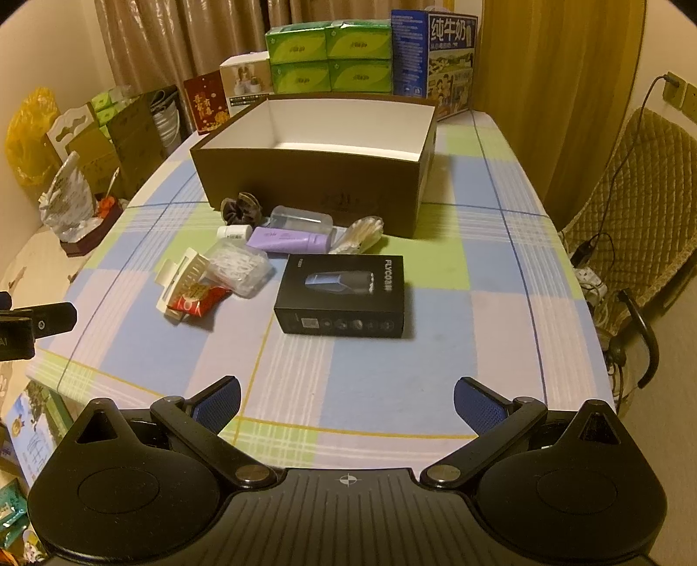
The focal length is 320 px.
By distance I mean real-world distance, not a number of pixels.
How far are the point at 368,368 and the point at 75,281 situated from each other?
1.672 ft

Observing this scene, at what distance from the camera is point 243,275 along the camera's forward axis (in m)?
0.37

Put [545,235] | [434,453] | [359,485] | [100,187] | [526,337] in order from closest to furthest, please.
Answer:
1. [359,485]
2. [434,453]
3. [526,337]
4. [545,235]
5. [100,187]

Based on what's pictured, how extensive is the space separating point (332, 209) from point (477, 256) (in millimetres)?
201

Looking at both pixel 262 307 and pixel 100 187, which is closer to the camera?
pixel 262 307

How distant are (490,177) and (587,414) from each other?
0.54 metres

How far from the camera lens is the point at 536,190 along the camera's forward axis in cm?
87.1

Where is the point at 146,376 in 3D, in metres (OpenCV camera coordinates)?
(-0.228, 0.085, 0.311)

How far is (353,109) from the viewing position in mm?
522

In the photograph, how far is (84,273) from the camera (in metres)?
0.42

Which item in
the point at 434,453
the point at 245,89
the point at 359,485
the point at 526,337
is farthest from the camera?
the point at 245,89

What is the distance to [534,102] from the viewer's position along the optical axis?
64.3cm

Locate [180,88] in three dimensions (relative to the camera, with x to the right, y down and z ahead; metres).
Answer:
(-0.865, -1.098, 1.253)

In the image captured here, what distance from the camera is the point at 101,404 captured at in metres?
0.07

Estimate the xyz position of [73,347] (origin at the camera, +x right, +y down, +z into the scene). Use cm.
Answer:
(-38.3, 6.4, 33.3)

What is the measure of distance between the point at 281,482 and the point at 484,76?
89.3 cm

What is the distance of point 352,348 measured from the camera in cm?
32.9

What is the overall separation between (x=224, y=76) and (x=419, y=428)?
0.79 m

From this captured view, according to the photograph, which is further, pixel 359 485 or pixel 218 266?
pixel 218 266

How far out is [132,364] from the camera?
32.1 centimetres

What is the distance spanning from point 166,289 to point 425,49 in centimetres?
62.4

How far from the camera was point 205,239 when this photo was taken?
17.79 inches

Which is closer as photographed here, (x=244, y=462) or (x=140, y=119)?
(x=244, y=462)
